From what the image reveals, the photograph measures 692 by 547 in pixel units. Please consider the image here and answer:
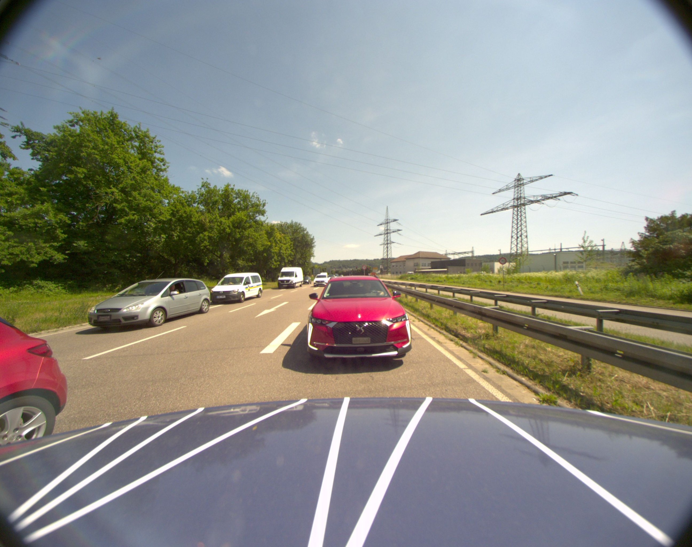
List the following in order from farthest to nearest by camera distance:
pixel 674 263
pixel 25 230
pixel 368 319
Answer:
pixel 674 263 > pixel 25 230 > pixel 368 319

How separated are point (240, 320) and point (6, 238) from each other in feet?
55.4

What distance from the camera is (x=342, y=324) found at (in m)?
3.92

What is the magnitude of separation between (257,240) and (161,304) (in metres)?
14.6

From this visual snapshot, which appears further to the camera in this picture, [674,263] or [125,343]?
[674,263]

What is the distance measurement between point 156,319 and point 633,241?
34980 mm

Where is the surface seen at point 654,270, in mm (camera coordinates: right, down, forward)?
(23326, -455, 18451)

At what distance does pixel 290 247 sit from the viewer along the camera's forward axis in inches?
1724

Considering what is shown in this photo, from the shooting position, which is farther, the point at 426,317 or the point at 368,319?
the point at 426,317

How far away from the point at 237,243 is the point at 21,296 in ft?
45.7

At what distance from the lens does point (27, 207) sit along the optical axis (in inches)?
598

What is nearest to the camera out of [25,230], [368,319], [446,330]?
[368,319]

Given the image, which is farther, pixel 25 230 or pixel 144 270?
pixel 144 270

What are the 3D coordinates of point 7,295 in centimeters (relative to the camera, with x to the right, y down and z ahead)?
(-1900, 105, 1360)

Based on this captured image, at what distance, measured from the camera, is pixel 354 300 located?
6.96 m

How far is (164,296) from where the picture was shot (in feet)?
27.5

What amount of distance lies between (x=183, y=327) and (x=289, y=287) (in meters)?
19.9

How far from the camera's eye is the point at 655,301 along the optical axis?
12.9 meters

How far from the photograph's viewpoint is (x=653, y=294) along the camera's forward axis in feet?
44.0

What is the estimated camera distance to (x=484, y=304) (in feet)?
39.3

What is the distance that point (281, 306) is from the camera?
13067 millimetres

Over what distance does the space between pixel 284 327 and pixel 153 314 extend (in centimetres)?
418

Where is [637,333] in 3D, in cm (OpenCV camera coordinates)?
(598, 118, 501)
